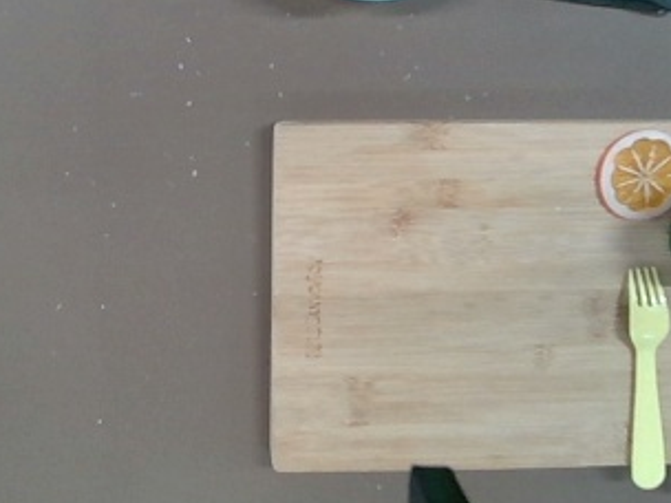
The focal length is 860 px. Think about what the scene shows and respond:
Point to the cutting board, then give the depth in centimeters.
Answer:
(526, 292), 57.6 centimeters

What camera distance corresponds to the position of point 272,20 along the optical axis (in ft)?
1.696

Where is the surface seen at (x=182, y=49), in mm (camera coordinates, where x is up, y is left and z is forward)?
(125, 95, 514)

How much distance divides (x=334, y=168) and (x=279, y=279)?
0.260 feet

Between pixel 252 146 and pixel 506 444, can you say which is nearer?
pixel 252 146

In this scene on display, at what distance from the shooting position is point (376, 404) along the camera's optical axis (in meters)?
0.585

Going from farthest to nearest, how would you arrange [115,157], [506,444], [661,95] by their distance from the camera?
[506,444]
[661,95]
[115,157]

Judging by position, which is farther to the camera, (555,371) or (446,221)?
(555,371)

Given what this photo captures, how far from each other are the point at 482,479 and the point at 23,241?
353mm

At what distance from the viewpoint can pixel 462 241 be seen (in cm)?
56.0

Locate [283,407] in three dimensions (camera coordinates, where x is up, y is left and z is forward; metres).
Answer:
(-0.102, 0.036, 0.578)

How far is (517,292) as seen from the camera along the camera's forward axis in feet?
1.886

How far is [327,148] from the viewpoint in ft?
1.742

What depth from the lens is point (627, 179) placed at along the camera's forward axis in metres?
0.560

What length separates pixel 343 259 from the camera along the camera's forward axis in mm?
552

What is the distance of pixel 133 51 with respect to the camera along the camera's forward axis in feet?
1.672

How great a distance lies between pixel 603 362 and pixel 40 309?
0.373m

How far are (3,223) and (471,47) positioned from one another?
0.317 metres
